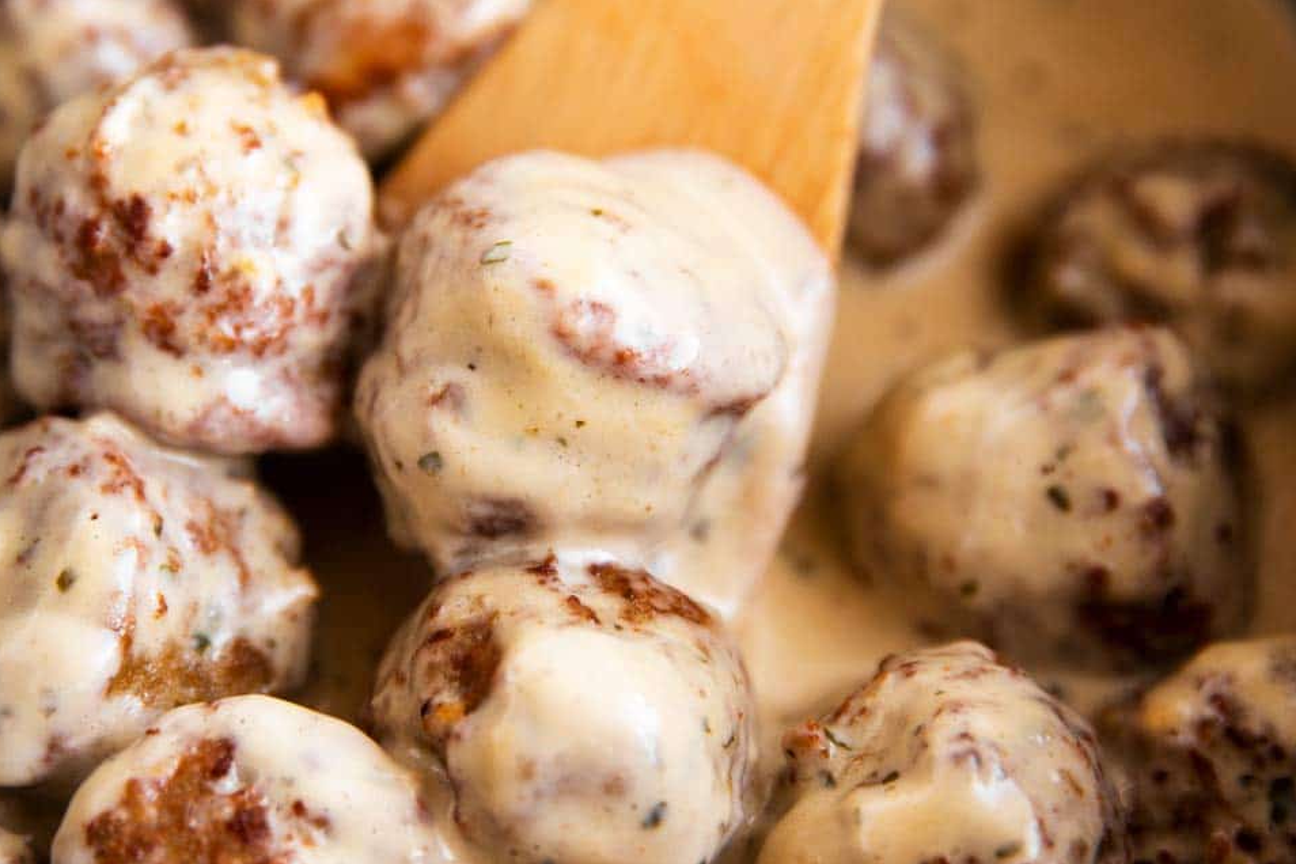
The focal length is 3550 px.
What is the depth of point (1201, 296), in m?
0.314
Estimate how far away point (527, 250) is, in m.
0.270
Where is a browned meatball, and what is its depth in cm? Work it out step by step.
Pixel: (601, 367)
Endpoints: (356, 412), (826, 329)
Size in pixels = √((826 − 356)² + (412 − 329)²) = 477 px
Real size ≈ 3.7 cm
Distance = focal length × real size / size in pixels = 3550 × 3.7 / 477 = 27.5 cm
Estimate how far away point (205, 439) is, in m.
0.283
